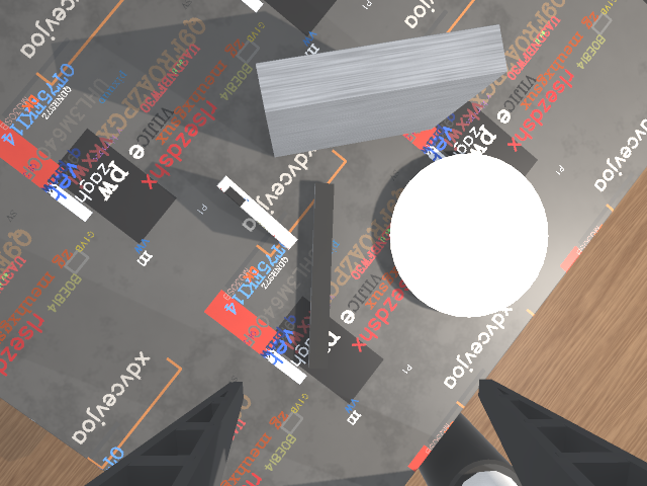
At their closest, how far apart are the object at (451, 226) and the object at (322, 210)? Approximately 5.7 cm
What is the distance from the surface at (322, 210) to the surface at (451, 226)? Approximately 13.6 cm
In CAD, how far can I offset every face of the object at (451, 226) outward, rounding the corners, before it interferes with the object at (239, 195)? Approximately 9.2 cm
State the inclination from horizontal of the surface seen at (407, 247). Approximately 18°
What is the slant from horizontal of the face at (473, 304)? Approximately 17°
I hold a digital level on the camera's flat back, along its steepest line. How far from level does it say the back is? Approximately 5°
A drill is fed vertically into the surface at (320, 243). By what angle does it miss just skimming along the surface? Approximately 90°
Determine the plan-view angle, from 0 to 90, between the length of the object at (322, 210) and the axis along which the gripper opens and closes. Approximately 87°
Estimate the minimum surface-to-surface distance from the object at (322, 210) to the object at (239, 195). Approximately 1.6 cm
